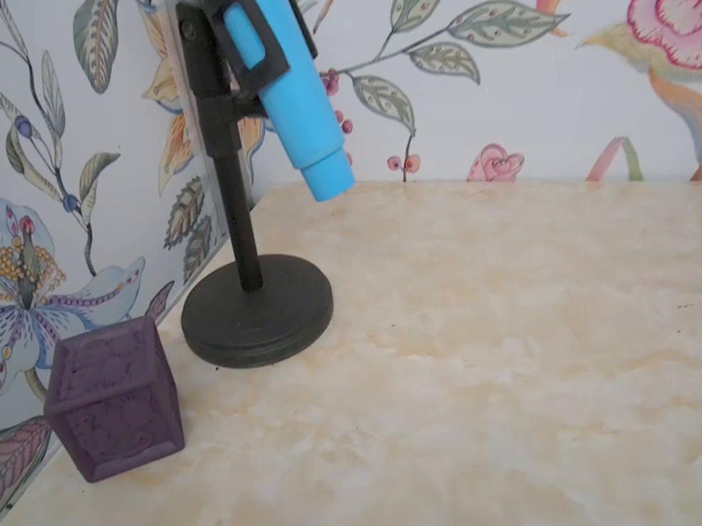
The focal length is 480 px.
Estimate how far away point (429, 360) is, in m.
0.294
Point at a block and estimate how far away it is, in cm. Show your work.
Position in the image: (110, 408)
Opposite edges: (87, 332), (132, 468)
Size in pixels = sqrt((132 - 87)^2 + (468 - 332)^2) = 143 px
True size: about 7.6 cm
Distance = focal length * true size / size in pixels = 480 * 7.6 / 143 = 25.5 cm
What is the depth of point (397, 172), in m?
0.498
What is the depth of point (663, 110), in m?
0.396
